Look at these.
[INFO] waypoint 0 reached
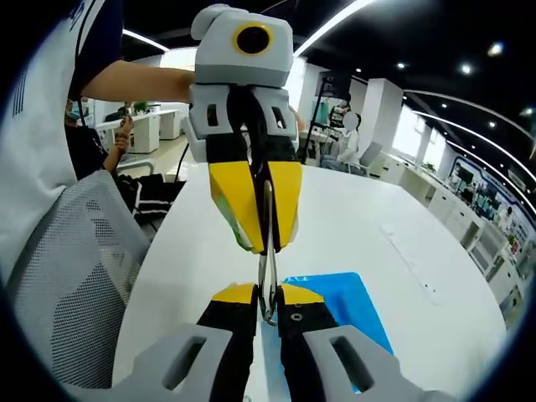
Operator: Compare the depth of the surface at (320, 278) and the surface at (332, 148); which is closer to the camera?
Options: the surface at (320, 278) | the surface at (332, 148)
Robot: the surface at (320, 278)
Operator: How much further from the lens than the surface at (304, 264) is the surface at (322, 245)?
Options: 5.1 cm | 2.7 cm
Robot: 5.1 cm
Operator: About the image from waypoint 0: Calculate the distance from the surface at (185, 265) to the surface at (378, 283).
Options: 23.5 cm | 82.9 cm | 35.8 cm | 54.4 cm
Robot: 35.8 cm
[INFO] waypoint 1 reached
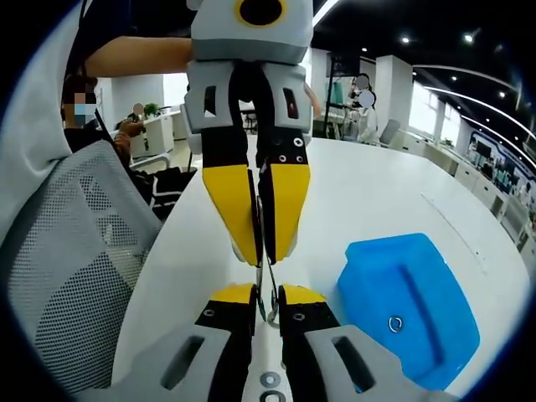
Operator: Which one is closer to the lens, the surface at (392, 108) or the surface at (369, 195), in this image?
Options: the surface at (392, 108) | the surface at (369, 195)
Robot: the surface at (369, 195)
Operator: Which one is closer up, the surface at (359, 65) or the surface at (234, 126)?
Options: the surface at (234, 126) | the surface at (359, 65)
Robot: the surface at (234, 126)
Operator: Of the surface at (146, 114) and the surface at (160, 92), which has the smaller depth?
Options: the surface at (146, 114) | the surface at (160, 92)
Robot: the surface at (146, 114)
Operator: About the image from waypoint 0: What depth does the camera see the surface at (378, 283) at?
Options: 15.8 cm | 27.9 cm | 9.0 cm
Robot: 27.9 cm
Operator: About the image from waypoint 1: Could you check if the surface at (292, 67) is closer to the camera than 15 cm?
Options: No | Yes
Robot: Yes
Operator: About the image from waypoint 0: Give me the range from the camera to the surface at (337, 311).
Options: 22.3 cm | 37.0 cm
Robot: 22.3 cm
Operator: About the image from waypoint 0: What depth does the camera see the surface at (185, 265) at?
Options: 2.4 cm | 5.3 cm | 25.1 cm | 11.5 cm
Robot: 25.1 cm
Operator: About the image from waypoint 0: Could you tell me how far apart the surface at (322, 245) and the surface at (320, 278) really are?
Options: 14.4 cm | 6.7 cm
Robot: 14.4 cm
